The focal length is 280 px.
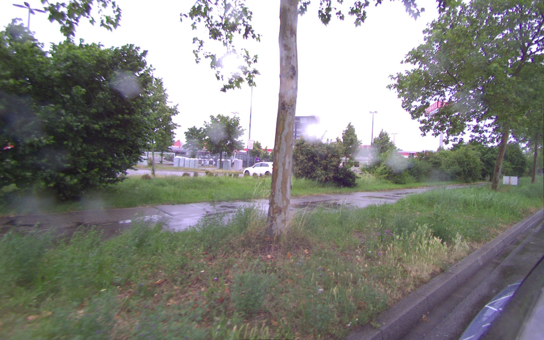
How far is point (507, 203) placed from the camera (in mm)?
8901

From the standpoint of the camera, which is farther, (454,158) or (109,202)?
(454,158)

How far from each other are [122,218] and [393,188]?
56.7 feet

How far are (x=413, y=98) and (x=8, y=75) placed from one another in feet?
50.1

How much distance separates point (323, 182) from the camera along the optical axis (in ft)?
55.3

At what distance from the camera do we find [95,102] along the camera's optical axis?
27.6ft

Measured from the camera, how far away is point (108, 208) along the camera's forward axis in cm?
807

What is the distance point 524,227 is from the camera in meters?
7.04

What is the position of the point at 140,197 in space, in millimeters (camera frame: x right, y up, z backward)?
(-4234, -973, -9299)

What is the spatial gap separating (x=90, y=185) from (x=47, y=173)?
5.06ft

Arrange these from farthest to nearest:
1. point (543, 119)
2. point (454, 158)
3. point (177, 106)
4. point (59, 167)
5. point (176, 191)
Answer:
point (454, 158) > point (543, 119) > point (177, 106) > point (176, 191) > point (59, 167)

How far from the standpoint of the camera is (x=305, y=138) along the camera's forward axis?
17.8 metres

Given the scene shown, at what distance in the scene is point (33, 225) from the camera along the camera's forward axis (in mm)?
5828

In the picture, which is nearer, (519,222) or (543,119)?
(519,222)

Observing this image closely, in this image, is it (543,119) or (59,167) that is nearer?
(59,167)

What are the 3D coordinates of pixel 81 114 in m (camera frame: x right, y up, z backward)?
(-5.03, 1.35, -7.56)

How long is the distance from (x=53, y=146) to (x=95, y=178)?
7.38 feet

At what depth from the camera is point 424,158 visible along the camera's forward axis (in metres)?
28.0

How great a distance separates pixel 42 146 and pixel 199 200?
481 cm

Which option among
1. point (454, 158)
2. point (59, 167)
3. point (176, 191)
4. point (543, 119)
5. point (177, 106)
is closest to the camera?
point (59, 167)

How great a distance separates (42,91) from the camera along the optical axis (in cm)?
770

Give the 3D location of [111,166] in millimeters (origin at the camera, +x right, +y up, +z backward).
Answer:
(-4730, 11, -8500)

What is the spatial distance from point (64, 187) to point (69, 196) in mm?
705
